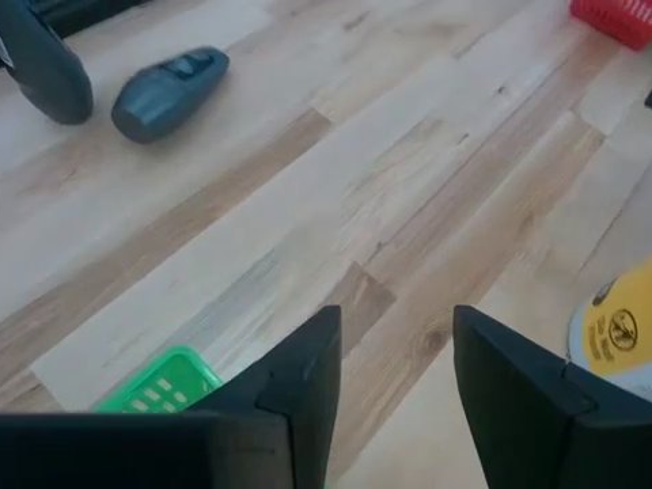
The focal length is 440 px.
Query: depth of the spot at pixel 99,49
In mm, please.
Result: 392 mm
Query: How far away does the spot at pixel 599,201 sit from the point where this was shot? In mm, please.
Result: 347 mm
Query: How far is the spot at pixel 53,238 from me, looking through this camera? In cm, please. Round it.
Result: 31 cm
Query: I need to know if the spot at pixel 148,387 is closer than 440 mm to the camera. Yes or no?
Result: yes
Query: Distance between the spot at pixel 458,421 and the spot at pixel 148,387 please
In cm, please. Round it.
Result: 18 cm
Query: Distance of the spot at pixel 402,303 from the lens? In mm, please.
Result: 297 mm
